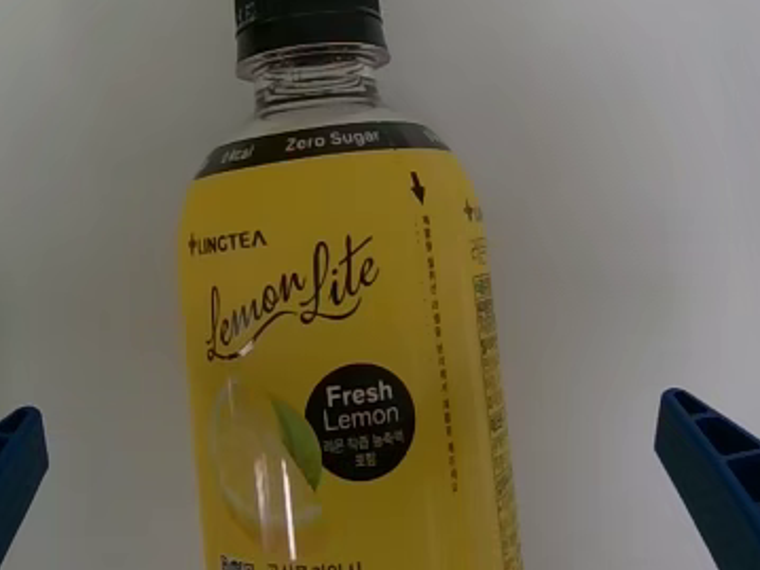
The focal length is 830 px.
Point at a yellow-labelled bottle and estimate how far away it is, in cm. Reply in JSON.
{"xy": [358, 496], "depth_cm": 14.1}
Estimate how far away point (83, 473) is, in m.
0.202
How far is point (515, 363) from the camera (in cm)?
20.6
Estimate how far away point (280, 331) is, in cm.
14.5
